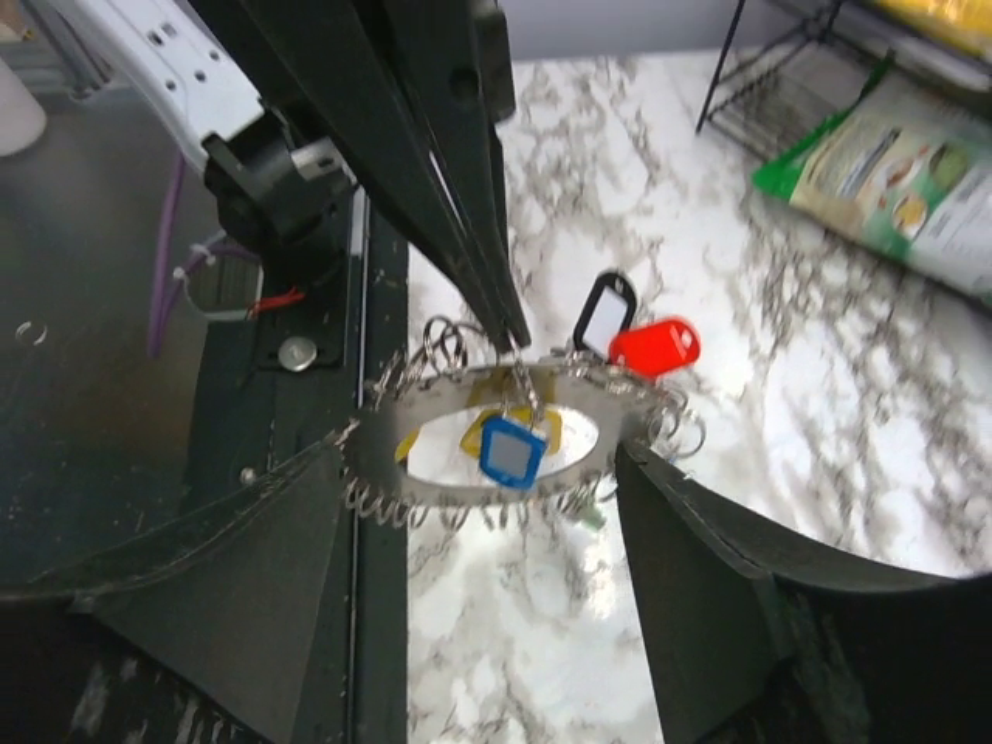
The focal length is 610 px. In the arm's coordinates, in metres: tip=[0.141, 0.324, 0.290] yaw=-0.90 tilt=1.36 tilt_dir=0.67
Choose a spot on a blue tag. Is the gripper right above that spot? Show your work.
Blue tag: pixel (512, 453)
Spot straight below the gripper: (492, 607)
Offset right in the image ≈ 0.010 m
Offset up in the image ≈ 0.024 m
Image right, in the arm's axes = (cos(yaw), sin(yaw)) = (cos(-0.90), sin(-0.90)) = (0.622, -0.783)
Image up, in the arm's axes = (-sin(yaw), cos(yaw)) = (0.783, 0.622)
Move = offset right × image right + offset up × image up = 0.010 × (0.622, -0.783) + 0.024 × (0.783, 0.622) = (0.025, 0.007) m
Goal = tip + move = (0.141, 0.324) + (0.025, 0.007) = (0.166, 0.331) m
Length of the move = √(0.025² + 0.007²) = 0.026 m
Lined up (within 0.02 m)? 0.026 ≥ 0.02, so no
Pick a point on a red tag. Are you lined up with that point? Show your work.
Red tag: pixel (653, 349)
Spot straight below the gripper: (492, 607)
Offset right in the image ≈ 0.068 m
Offset up in the image ≈ 0.071 m
Image right, in the arm's axes = (cos(yaw), sin(yaw)) = (cos(-0.90), sin(-0.90)) = (0.622, -0.783)
Image up, in the arm's axes = (-sin(yaw), cos(yaw)) = (0.783, 0.622)
Move = offset right × image right + offset up × image up = 0.068 × (0.622, -0.783) + 0.071 × (0.783, 0.622) = (0.098, -0.009) m
Goal = tip + move = (0.141, 0.324) + (0.098, -0.009) = (0.239, 0.315) m
Length of the move = √(0.098² + (-0.009)²) = 0.098 m
Lined up (within 0.02 m)? 0.098 ≥ 0.02, so no
